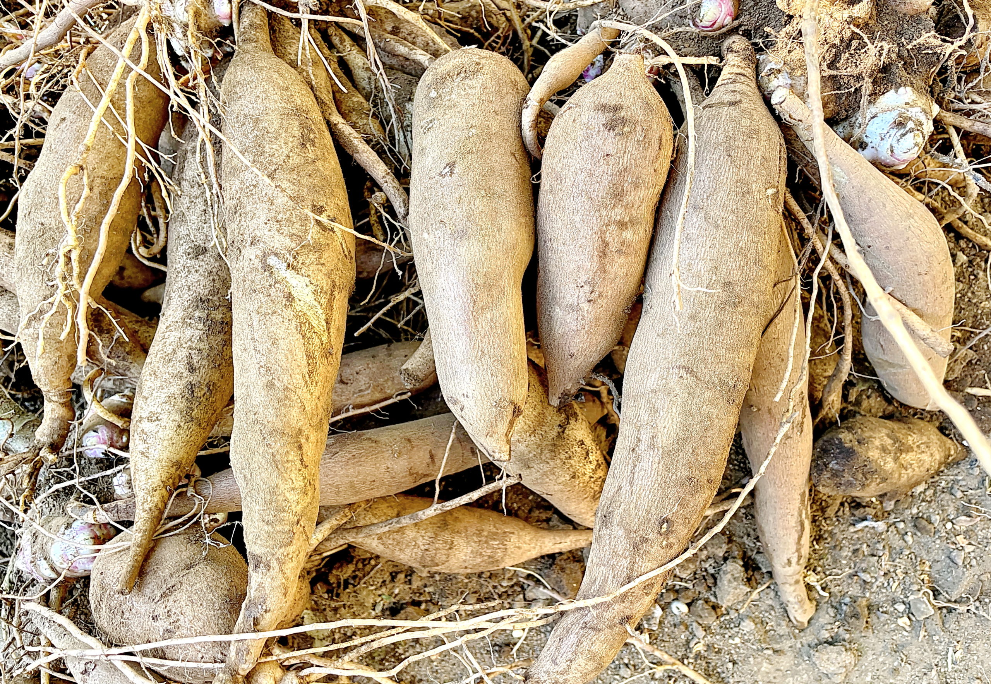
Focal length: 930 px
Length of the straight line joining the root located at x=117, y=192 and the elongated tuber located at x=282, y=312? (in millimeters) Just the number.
74
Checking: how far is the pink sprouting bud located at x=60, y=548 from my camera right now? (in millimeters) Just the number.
370
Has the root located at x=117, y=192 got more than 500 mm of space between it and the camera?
No
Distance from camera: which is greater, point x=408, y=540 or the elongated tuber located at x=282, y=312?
point x=408, y=540
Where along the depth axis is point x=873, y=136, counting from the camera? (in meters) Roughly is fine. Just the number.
0.34
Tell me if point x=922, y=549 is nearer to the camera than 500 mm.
Yes
